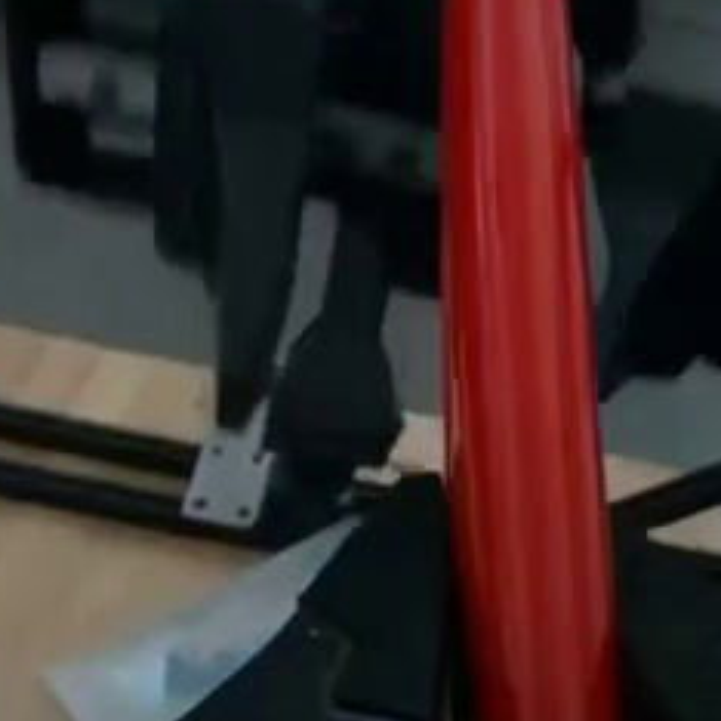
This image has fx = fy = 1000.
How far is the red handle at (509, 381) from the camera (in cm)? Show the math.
Physical size ≈ 1.3 cm
Edges: (447, 386), (591, 376)
Apparent size = sqrt((591 - 447)^2 + (386 - 376)^2) = 144 px
Distance = focal length * physical size / apparent size = 1000 * 1.3 / 144 = 9.0 cm
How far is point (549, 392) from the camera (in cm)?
8.7
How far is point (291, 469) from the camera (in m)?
0.686
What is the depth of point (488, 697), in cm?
7.9
